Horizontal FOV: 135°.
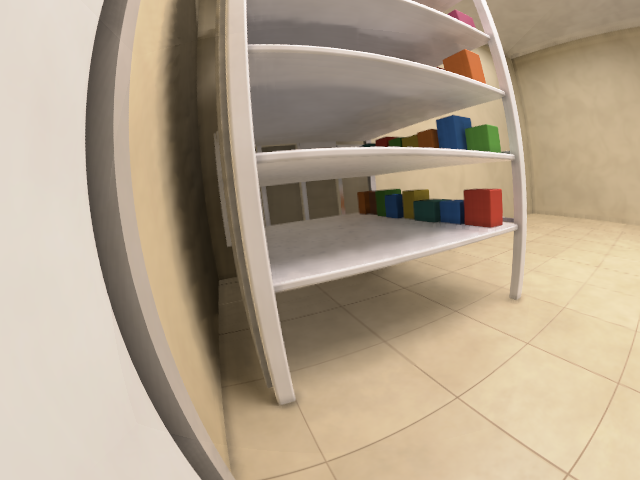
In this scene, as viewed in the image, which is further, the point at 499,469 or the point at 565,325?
the point at 565,325

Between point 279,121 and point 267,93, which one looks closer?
point 267,93

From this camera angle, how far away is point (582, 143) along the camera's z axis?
8.803 ft

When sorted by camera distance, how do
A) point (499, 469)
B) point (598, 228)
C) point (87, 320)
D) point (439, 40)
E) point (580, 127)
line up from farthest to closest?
point (580, 127) > point (598, 228) > point (439, 40) > point (499, 469) > point (87, 320)

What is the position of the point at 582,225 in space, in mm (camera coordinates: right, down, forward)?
(3683, -203, 2530)

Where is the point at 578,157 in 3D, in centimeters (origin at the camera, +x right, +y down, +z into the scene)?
(419.7, -133.9, 282.3)

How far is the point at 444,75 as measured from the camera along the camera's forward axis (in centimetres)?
86.8

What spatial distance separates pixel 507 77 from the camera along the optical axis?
979 millimetres

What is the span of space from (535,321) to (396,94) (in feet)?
4.16

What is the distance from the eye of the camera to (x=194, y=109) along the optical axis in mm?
1687

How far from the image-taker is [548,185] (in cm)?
351.4

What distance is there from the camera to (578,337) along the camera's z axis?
726mm

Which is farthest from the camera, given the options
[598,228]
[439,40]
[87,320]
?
[598,228]

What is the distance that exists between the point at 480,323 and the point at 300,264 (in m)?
0.89

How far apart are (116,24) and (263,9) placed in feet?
3.19

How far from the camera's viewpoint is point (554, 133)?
3.14 metres

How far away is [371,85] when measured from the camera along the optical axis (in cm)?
99.9

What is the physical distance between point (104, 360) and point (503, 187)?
4.60 metres

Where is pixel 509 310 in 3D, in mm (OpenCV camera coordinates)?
(968, 360, 1118)

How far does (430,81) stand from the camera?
0.94 m

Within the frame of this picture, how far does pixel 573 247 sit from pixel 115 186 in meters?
3.06

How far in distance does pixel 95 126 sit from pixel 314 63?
802 mm

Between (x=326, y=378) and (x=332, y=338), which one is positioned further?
(x=332, y=338)
